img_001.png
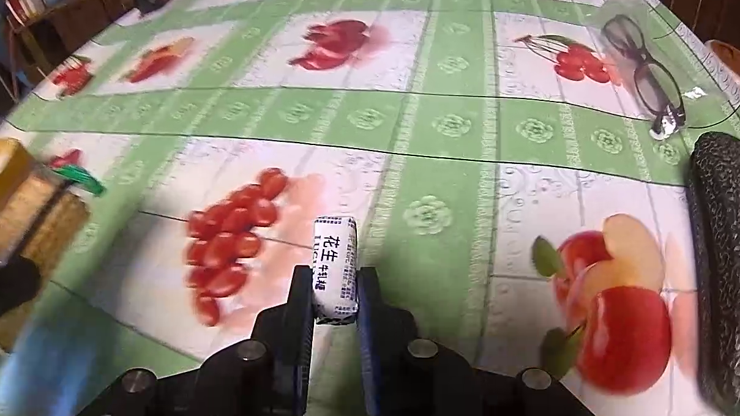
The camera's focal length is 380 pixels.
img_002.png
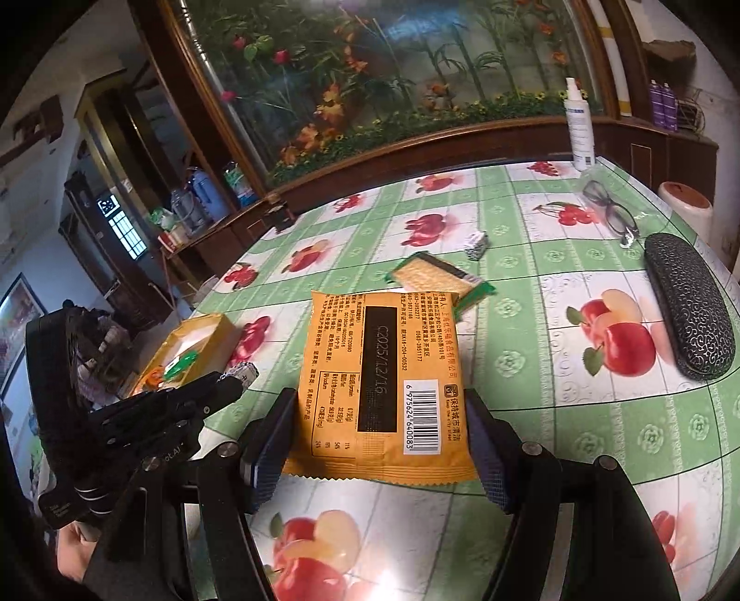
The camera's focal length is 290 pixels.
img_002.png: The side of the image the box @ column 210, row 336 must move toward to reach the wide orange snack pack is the right.
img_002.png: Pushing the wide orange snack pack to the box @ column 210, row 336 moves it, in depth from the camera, farther
